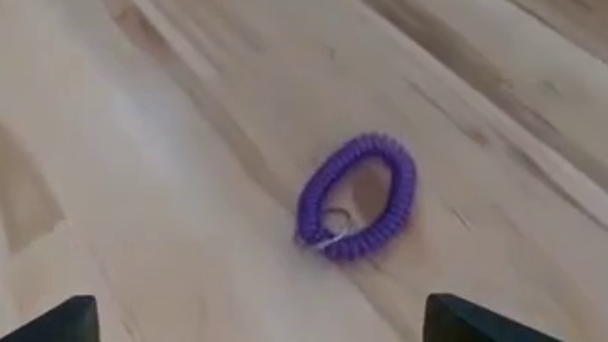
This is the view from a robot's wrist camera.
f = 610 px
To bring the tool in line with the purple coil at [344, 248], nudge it right.
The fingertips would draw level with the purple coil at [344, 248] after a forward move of 118mm.
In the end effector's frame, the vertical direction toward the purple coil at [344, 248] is down.
